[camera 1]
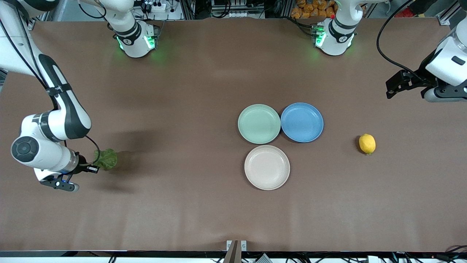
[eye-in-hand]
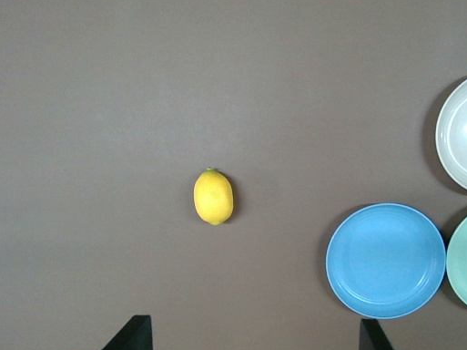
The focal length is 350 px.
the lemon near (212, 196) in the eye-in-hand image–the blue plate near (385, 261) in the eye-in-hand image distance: 12.2 inches.
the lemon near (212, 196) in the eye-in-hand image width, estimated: 2.5 inches.
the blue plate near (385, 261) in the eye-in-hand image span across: 7.8 inches.
